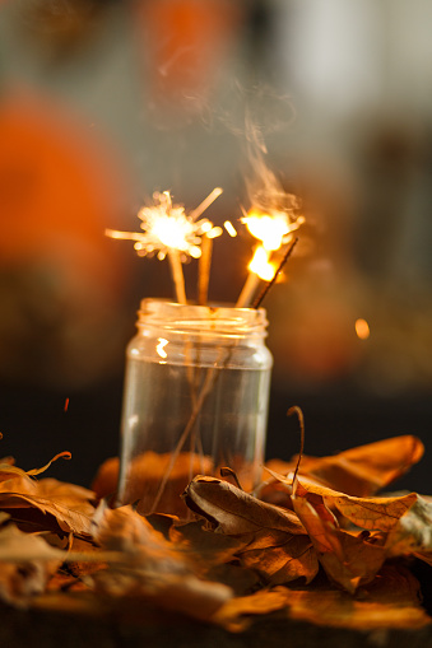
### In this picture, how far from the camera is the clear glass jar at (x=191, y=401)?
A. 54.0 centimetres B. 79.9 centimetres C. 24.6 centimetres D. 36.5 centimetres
A.

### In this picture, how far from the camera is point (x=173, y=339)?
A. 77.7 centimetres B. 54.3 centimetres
B.

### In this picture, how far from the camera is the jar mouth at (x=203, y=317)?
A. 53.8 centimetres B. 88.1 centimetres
A.

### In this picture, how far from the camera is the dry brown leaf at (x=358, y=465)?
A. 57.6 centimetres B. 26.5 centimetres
A.

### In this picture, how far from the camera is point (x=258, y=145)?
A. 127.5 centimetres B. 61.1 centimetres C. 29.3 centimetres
B.

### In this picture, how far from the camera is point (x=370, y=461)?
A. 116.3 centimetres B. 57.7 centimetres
B.

